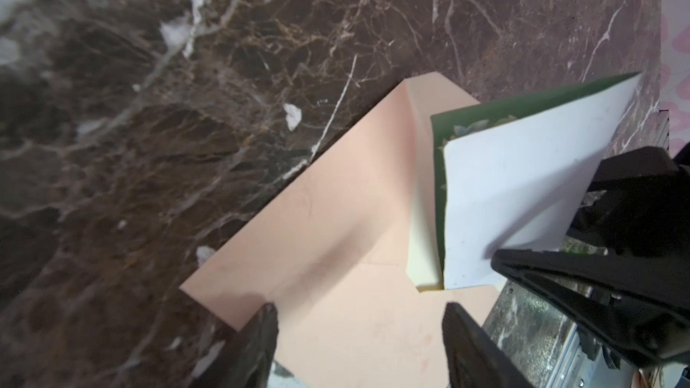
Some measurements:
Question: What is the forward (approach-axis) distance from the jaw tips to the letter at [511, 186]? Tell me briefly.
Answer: 3.7 centimetres.

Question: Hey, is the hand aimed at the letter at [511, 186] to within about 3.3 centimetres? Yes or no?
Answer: no

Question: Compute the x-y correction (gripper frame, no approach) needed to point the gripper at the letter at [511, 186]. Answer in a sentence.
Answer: Shift 6.9 centimetres right and 3.0 centimetres up.

